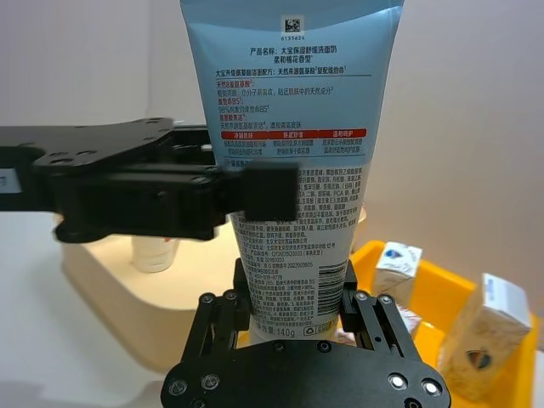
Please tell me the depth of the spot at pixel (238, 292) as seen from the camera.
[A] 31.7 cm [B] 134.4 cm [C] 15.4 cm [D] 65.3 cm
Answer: [C] 15.4 cm
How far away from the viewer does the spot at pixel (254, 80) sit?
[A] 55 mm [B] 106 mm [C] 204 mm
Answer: [B] 106 mm
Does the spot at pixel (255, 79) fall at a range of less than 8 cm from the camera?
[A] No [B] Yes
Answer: [A] No
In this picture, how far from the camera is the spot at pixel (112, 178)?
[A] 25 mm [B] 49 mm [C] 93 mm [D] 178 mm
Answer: [C] 93 mm
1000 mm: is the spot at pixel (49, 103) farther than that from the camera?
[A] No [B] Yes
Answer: [A] No
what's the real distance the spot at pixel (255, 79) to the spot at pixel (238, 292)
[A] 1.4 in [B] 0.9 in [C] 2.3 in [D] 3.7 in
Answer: [D] 3.7 in
